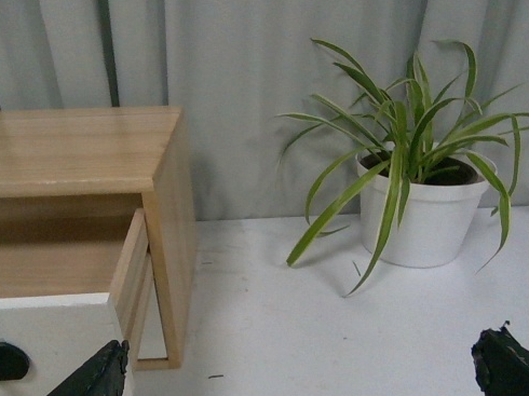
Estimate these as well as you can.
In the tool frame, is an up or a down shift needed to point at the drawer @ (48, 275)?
down

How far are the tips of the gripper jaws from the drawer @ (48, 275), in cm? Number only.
32.6

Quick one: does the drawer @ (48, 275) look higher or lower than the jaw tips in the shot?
higher

